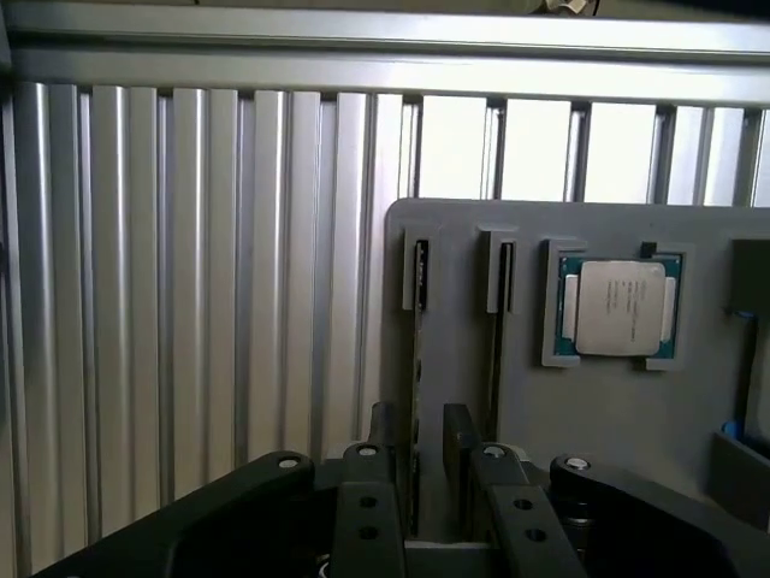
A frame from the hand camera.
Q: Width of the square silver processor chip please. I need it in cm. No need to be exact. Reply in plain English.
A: I'd say 4cm.
